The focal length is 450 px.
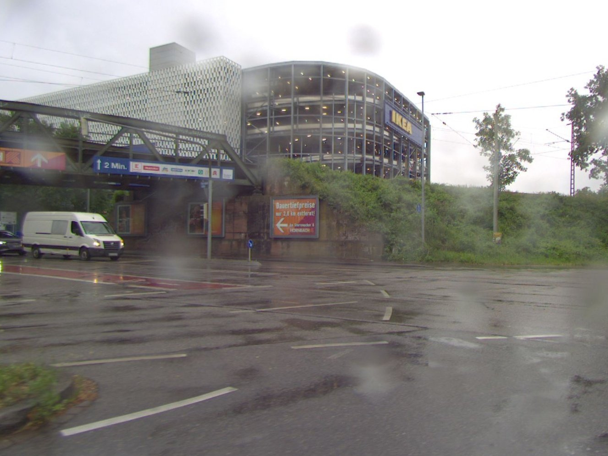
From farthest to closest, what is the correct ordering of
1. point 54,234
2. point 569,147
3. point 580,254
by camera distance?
1. point 569,147
2. point 580,254
3. point 54,234

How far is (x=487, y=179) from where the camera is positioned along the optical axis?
3623 cm

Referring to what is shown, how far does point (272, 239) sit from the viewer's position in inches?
1285

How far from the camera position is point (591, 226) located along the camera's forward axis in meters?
39.7

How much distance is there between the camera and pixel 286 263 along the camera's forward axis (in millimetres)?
31999

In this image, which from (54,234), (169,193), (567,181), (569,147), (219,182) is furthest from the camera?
(567,181)

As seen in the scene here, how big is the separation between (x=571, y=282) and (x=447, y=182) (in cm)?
2865

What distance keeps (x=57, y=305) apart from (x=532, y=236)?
2986 centimetres

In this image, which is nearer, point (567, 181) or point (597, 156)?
point (597, 156)

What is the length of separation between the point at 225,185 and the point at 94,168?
31.8ft

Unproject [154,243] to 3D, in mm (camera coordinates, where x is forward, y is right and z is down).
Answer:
(38747, -12300, 1256)

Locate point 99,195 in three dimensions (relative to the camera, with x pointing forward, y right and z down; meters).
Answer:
(59.80, -25.83, -4.02)

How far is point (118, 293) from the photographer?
11.5 m

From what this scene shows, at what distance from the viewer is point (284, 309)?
3151 cm

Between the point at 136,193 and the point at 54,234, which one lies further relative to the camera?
the point at 136,193

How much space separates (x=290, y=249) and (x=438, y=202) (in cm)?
1177

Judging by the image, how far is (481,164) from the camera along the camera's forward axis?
123 feet

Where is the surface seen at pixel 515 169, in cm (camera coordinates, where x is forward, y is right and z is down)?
(3605, 1747, -461)

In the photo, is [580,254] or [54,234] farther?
[580,254]

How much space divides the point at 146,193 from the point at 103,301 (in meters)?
32.3

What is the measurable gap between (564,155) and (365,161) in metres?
36.5

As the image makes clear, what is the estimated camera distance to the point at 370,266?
2887cm

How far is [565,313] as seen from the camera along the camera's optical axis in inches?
333
